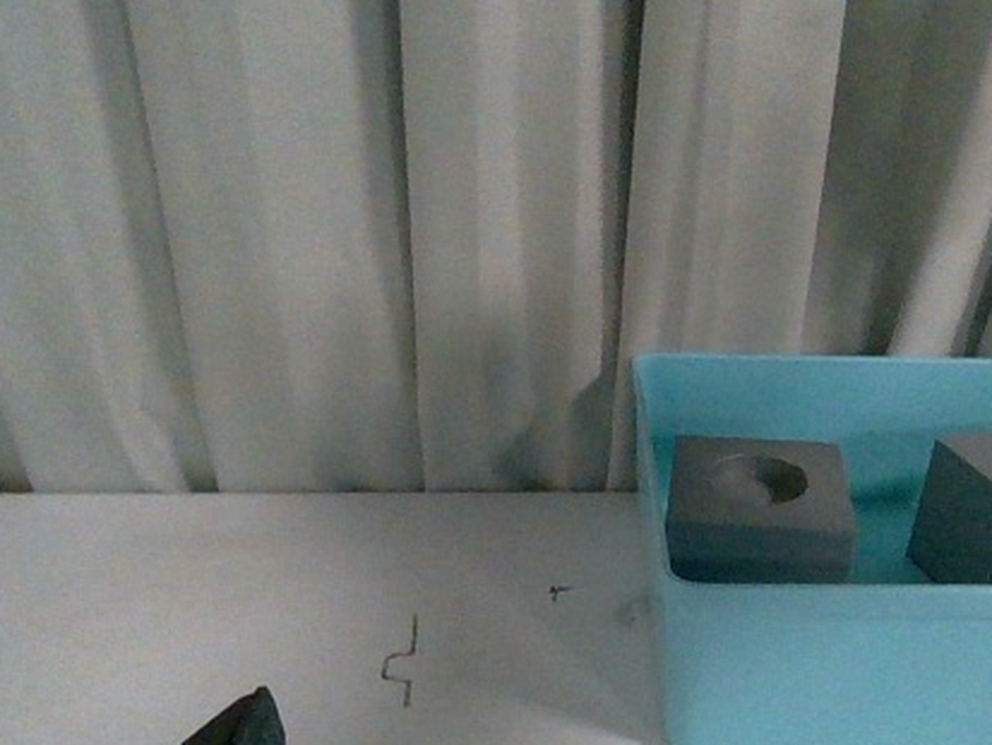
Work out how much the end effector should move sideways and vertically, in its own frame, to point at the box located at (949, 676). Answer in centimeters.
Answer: Right: 15.6 cm / down: 19.8 cm.
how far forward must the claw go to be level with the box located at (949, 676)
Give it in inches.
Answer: About 9.3 in.
